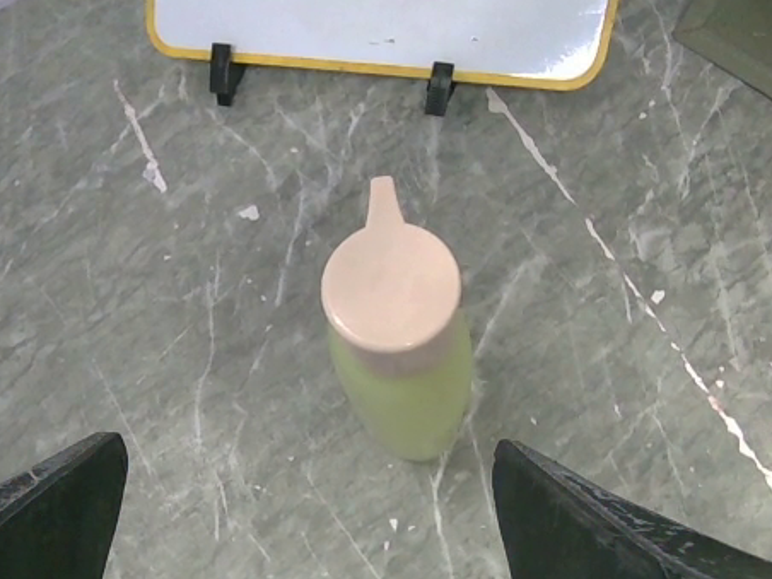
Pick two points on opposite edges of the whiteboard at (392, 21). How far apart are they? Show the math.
True span ≈ 29.8 cm
Edge pixels: (147, 21), (612, 21)
Span in the image = 612 − 147 = 465 px
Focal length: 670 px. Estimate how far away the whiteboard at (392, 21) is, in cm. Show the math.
Distance from the camera = focal length × true span / span in the image = 670 × 29.8 / 465 = 42.9 cm
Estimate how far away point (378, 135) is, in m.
0.45
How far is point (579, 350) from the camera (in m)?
0.39
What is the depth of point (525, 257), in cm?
41.2
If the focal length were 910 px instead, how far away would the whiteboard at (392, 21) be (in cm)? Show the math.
Distance from the camera = focal length × true span / span in the image = 910 × 29.8 / 465 = 58.3 cm
